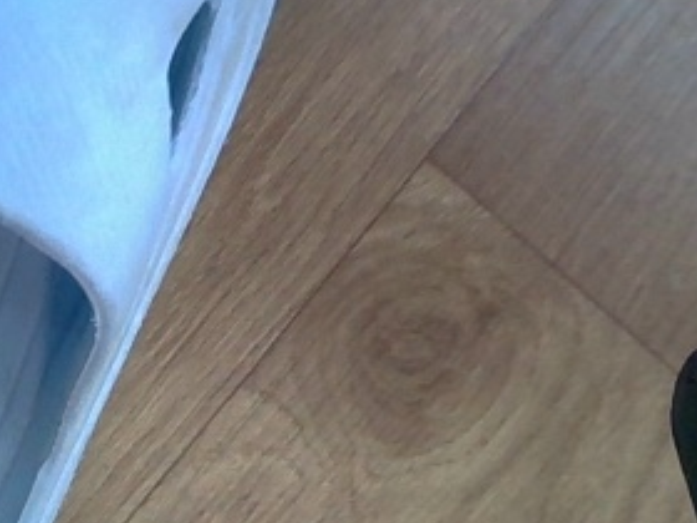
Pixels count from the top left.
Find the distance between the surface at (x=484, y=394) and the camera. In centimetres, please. 23.4
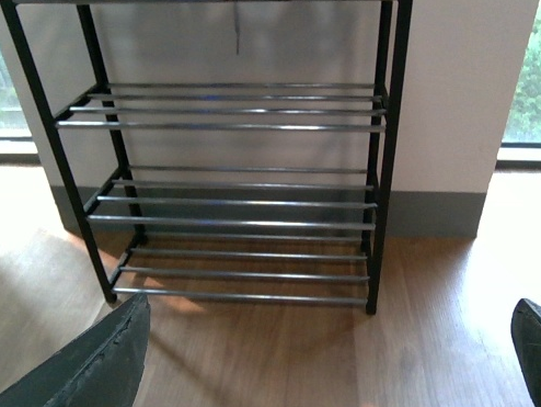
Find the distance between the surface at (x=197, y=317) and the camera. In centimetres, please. 78.8
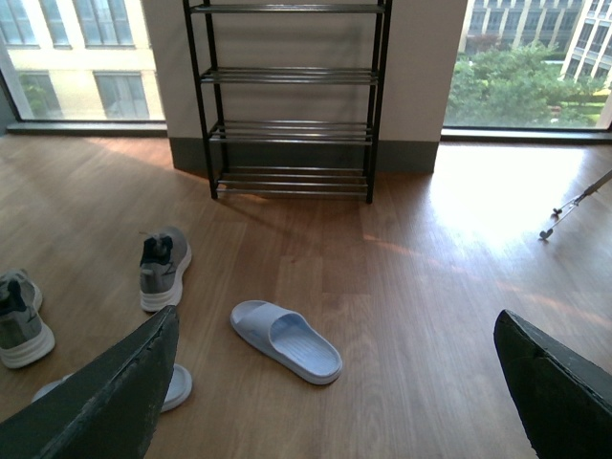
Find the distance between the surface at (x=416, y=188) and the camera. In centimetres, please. 127.0
